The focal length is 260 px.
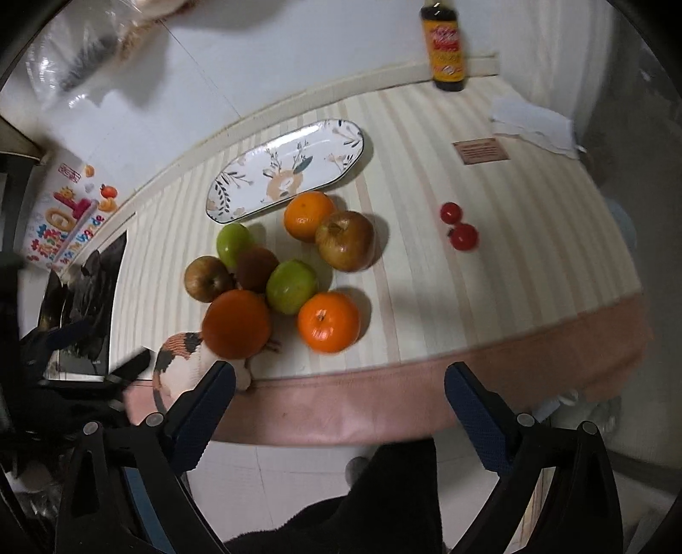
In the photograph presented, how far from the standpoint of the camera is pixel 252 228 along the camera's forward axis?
37.4cm

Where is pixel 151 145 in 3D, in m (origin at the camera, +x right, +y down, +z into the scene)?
(-0.426, -0.326, 0.418)

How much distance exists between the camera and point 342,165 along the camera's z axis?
13.63 inches

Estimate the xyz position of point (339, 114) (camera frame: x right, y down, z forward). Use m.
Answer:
(0.001, -0.316, 0.403)

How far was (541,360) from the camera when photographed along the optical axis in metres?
0.206

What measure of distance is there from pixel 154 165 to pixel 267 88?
0.337 metres

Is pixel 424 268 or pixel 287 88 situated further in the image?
pixel 287 88

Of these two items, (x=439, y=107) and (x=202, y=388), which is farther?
(x=439, y=107)

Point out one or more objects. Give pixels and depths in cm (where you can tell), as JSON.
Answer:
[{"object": "colourful box", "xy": [64, 218]}, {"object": "brown card", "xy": [481, 150], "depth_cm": 29.6}, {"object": "dark bottle", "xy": [442, 47]}, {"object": "oval floral plate", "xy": [285, 170], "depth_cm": 38.3}, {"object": "dark brown fruit", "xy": [256, 268], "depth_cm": 29.3}]

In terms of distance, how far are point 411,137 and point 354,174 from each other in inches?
4.34

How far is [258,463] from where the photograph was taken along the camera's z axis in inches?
40.52

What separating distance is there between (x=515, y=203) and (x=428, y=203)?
0.380 feet

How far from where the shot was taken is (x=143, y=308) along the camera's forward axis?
420mm

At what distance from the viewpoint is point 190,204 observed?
460 mm

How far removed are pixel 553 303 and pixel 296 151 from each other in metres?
0.426

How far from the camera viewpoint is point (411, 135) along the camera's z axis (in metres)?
0.339

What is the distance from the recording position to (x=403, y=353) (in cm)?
25.7

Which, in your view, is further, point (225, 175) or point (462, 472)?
point (462, 472)
